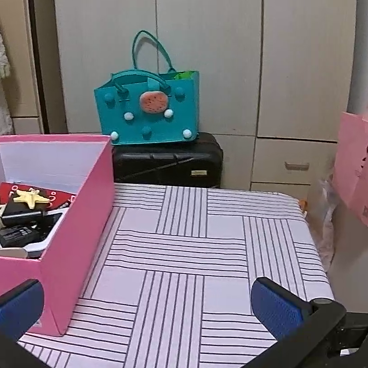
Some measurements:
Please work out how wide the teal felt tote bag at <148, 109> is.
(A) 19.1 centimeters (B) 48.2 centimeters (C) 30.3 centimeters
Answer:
(C) 30.3 centimeters
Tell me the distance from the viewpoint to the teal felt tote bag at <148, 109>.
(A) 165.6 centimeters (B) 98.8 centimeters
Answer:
(B) 98.8 centimeters
